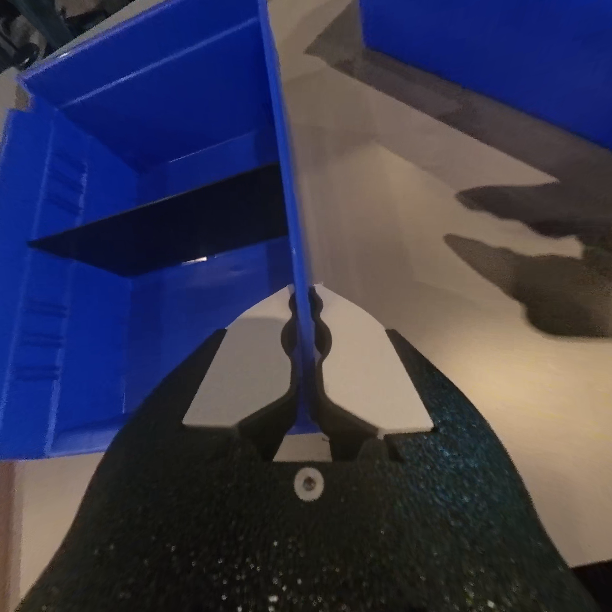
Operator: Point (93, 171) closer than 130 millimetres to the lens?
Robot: No
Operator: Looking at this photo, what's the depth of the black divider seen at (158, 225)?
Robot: Maybe 188 millimetres.
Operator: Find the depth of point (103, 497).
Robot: About 51 millimetres.
